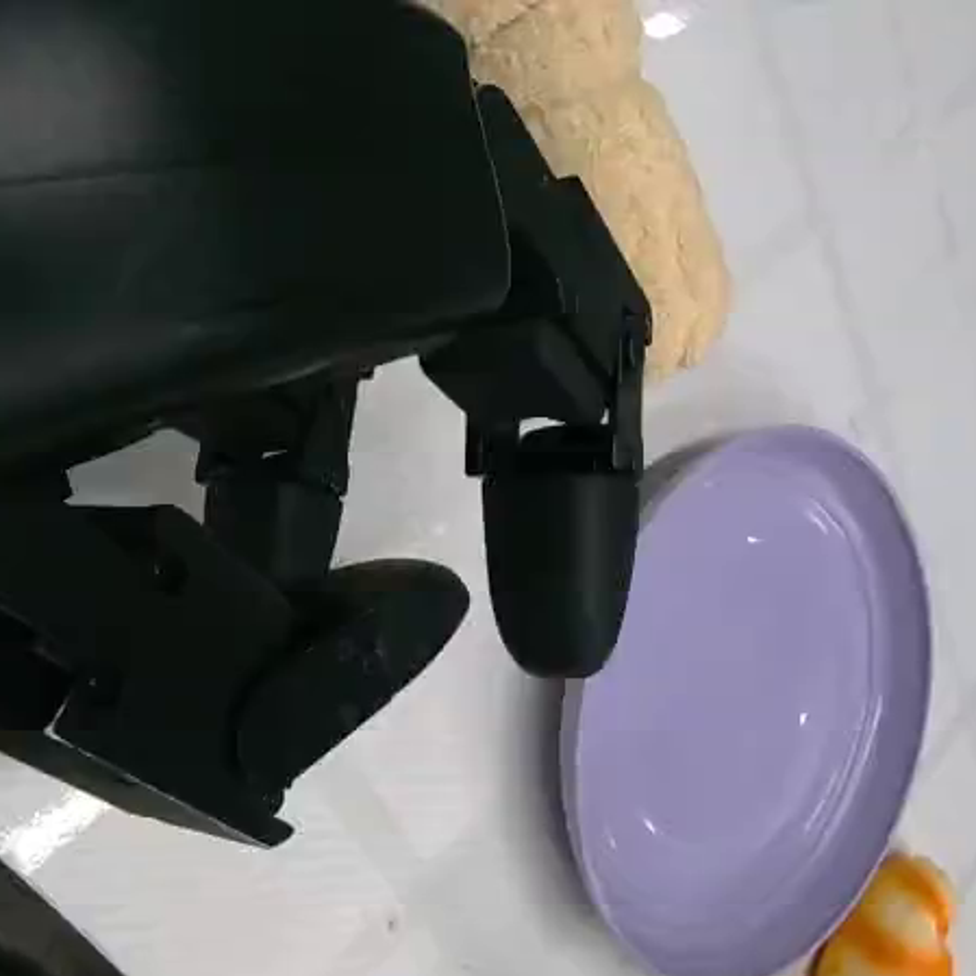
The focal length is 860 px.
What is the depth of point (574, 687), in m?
0.248
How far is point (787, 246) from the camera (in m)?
0.332
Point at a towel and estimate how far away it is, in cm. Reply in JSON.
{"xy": [611, 153], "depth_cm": 19.7}
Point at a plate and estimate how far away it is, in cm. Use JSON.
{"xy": [753, 720], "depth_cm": 33.0}
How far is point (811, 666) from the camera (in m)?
0.350
